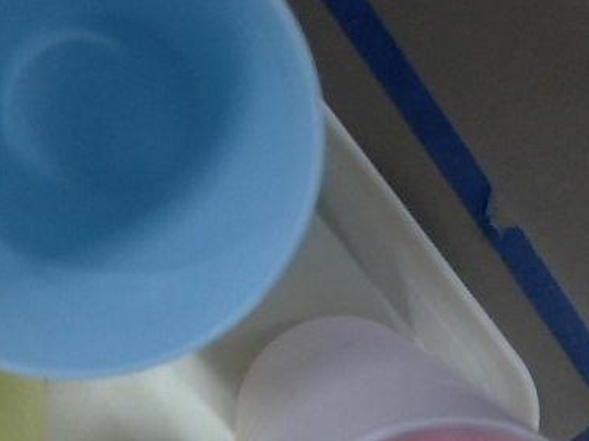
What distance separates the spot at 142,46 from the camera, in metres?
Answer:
Close to 0.181 metres.
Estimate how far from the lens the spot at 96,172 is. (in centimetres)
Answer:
18.6 centimetres, roughly.
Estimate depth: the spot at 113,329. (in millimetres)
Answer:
Maybe 126 millimetres.
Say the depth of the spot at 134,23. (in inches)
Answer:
Roughly 6.9 inches from the viewpoint.
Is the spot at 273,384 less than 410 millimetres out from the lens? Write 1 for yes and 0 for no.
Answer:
1
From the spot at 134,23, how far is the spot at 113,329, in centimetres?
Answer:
approx 8.3 centimetres
